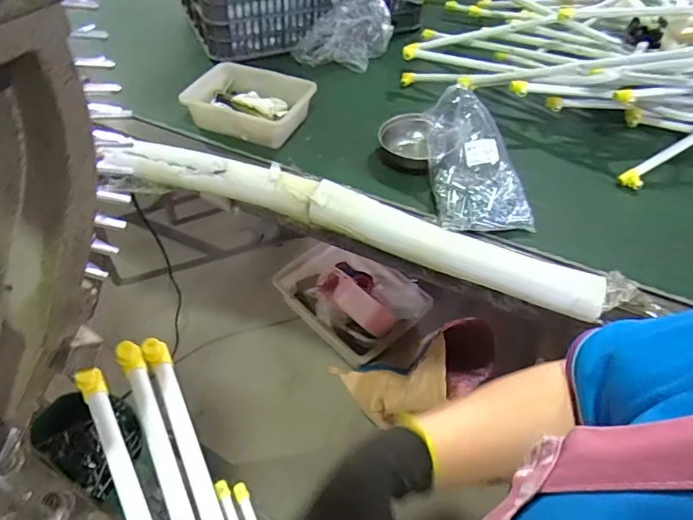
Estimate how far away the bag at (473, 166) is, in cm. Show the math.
Edges: (456, 84), (488, 231)
Actual size ≈ 26.7 cm
Size in the image = sqrt((488 - 456)^2 + (231 - 84)^2) = 150 px
Focal length ≈ 480 px
Distance = focal length * actual size / size in the image = 480 * 26.7 / 150 = 85.4 cm
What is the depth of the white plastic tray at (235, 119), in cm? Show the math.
Edges: (185, 89), (305, 119)
Actual size ≈ 25.8 cm
Size in the image = sqrt((305 - 185)^2 + (119 - 89)^2) = 124 px
Distance = focal length * actual size / size in the image = 480 * 25.8 / 124 = 99.9 cm
